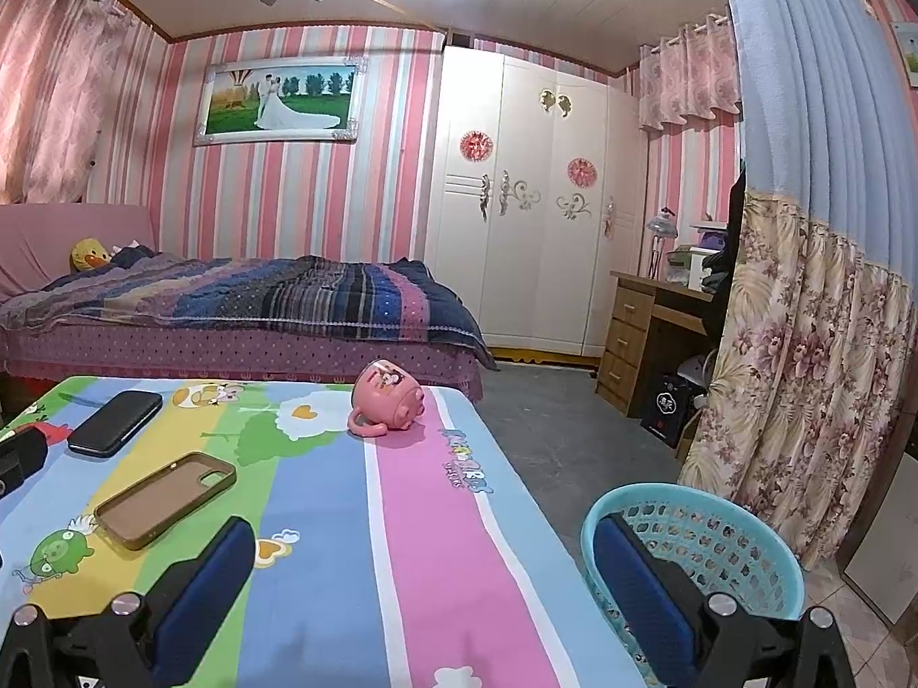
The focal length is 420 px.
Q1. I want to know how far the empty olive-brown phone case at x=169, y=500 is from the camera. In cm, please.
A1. 33

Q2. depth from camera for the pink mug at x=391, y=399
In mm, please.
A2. 499

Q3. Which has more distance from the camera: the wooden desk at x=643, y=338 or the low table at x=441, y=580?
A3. wooden desk

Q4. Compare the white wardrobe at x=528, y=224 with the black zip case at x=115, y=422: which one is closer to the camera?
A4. black zip case

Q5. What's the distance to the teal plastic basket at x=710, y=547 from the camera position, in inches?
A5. 15

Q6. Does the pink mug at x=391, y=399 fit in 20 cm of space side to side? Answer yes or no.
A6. yes

